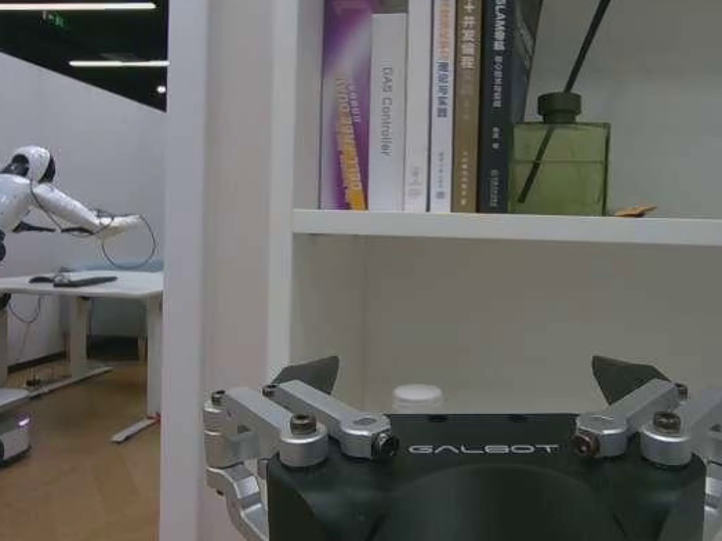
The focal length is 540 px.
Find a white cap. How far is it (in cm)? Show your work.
Pixel: (413, 399)
Opposite edges: (394, 398), (442, 398)
Apparent span = 442 - 394 = 48 px
Real span: about 3.8 cm
Depth = focal length * real span / apparent span = 540 * 3.8 / 48 = 42.8 cm
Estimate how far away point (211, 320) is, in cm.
67.6
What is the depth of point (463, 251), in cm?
62.9
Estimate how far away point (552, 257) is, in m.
0.618
